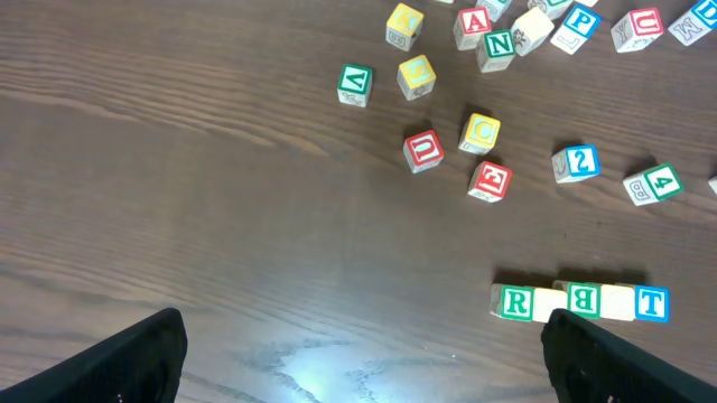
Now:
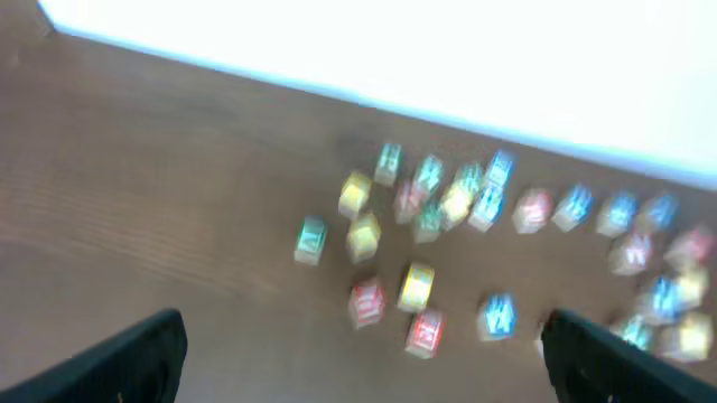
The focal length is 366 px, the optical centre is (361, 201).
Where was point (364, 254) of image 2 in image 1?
[420, 89]
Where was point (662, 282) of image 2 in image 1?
out of view
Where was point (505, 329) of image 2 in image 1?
[591, 168]
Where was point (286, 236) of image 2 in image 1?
[327, 76]
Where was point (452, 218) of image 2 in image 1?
[530, 37]
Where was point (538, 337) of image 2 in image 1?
[628, 176]
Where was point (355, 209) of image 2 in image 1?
[407, 34]
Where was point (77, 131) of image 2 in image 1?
out of view
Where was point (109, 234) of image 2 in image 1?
[139, 89]
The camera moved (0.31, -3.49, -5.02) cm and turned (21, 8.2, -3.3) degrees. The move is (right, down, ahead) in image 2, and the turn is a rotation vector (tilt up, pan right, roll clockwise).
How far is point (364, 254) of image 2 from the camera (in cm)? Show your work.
Match in image 1: (420, 89)
Lens distortion: small
With the camera's turn undone = (420, 89) rotated by (-21, -8.2, 3.3) degrees = (368, 229)
Disparity in y = 229 - 254 = -25 px
Pixels from centre = 229 - 201 = 28 px
Depth = (focal length * move down - pixels from centre * move ahead) / disparity = (366 * (-3.49) - 28 * (-5.02)) / (-25) = (-1277.34 - (-140.56)) / (-25) = -1136.78 / (-25) = 45.5 cm
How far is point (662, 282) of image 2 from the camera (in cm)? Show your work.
Match in image 1: out of view, so can't triangulate
Depth by eye: about 47.7 cm
